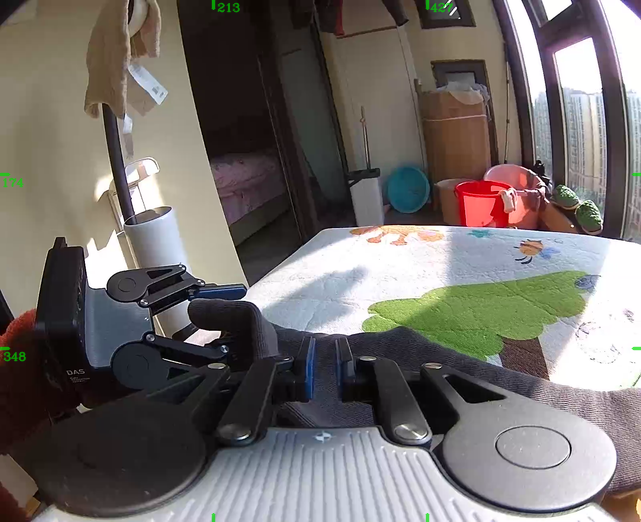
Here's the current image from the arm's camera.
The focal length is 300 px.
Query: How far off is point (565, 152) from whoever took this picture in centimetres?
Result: Approximately 115.2cm.
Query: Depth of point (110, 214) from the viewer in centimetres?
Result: The depth is 56.9cm.
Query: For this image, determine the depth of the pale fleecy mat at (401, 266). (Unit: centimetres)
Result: 41.7cm, roughly.
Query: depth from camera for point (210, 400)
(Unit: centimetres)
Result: Close to 7.0cm.
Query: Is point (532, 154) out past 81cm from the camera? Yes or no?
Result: yes
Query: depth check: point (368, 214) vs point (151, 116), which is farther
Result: Point (368, 214), by depth.
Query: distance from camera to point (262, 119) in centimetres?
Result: I'd estimate 164.2cm.
